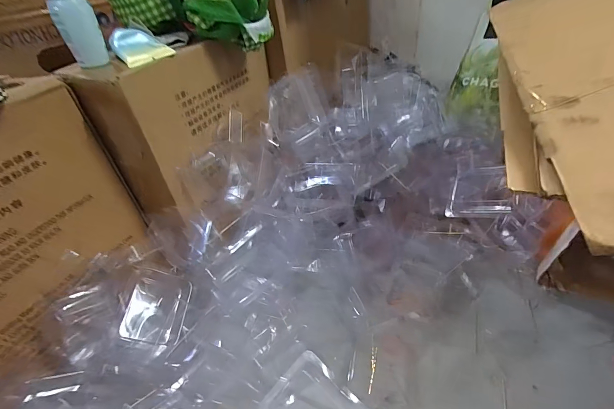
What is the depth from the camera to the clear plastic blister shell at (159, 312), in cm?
36.6
